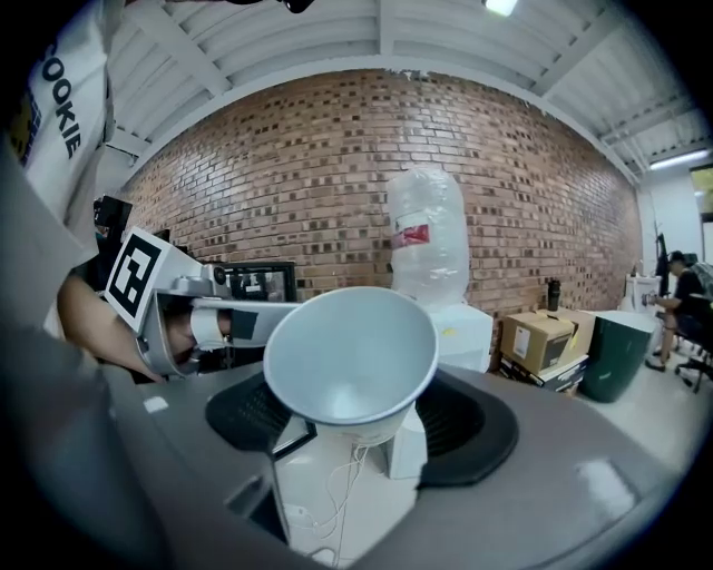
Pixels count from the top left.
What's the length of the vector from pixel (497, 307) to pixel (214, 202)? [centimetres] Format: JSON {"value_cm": 188.2}
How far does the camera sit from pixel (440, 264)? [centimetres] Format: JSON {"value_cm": 44.5}
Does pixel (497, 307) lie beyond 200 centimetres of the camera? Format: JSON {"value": false}
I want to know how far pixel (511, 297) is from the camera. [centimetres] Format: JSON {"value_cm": 80.9}
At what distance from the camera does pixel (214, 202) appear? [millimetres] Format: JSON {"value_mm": 844}
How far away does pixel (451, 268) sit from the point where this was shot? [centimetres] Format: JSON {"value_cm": 44.3}
